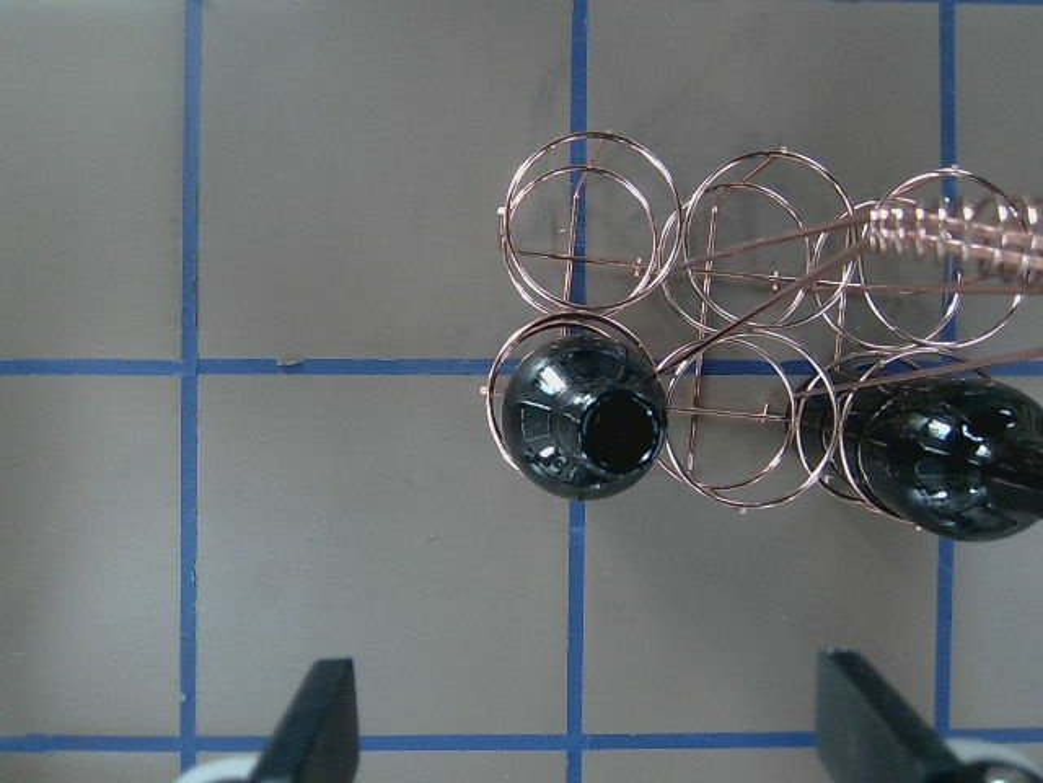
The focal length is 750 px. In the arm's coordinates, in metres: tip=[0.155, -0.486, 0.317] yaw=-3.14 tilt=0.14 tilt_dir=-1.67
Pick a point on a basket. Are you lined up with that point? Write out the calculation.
Basket: pixel (765, 328)
Going straight down, the gripper lands at: (540, 505)
Error right in the image ≈ 0.136 m
Error up in the image ≈ 0.107 m
Image right, in the arm's axes = (cos(yaw), sin(yaw)) = (cos(-3.14), sin(-3.14)) = (-1.000, -0.002)
Image up, in the arm's axes = (-sin(yaw), cos(yaw)) = (0.002, -1.000)
Move = error right × image right + error up × image up = 0.136 × (-1.000, -0.002) + 0.107 × (0.002, -1.000) = (-0.136, -0.107) m
New position = tip + move = (0.155, -0.486) + (-0.136, -0.107) = (0.019, -0.593) m
Length of the move = √((-0.136)² + (-0.107)²) = 0.173 m
Lined up (within 0.02 m)? 0.173 ≥ 0.02, so no
